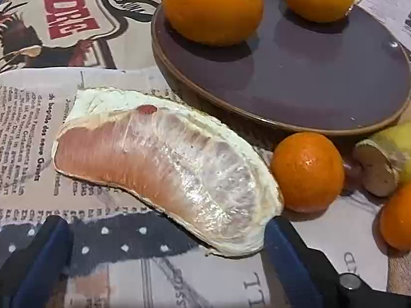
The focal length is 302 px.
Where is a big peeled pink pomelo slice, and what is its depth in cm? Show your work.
Pixel: (168, 167)
Edges: (151, 206), (199, 113)
Size in pixels = √((199 − 151)² + (206 − 113)²) = 105 px
Real size ≈ 4.8 cm
Depth = focal length × real size / size in pixels = 302 × 4.8 / 105 = 13.8 cm
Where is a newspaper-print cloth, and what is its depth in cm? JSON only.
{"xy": [11, 128], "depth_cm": 15.6}
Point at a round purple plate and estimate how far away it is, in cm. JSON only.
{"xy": [315, 79], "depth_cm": 17.8}
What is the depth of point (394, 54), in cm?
17.8
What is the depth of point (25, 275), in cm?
7.2
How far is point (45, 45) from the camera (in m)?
0.196
